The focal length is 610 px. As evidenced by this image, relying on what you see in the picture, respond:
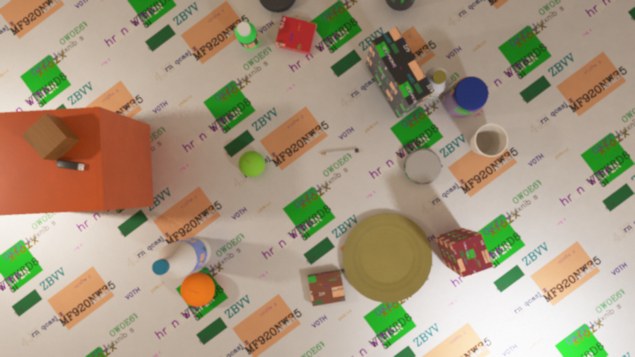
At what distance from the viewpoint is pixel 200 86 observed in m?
1.484

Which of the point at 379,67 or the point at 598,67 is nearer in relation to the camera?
the point at 379,67

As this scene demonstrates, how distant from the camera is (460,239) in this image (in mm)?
1270

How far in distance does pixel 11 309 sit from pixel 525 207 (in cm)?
127.0

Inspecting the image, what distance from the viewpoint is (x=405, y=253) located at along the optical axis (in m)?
1.458

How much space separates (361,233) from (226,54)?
0.543 meters

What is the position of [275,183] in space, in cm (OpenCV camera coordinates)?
(-10.2, 1.1, 147.4)

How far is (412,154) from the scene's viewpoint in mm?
1431

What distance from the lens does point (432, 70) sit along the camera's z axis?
1.376 m

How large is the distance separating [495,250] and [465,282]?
0.339ft

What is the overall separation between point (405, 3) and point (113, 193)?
0.780m

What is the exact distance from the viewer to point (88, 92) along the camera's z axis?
1492 mm

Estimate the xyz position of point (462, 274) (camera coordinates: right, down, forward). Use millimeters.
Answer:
(299, 198, 1256)

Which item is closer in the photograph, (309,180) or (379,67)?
(379,67)

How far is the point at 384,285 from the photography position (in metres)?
1.455

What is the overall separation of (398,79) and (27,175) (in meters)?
0.751

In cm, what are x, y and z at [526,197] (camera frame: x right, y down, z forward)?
(50.1, 4.7, 145.6)

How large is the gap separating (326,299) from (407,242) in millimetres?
235

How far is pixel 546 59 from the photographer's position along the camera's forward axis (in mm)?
1462

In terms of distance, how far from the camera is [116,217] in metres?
1.483
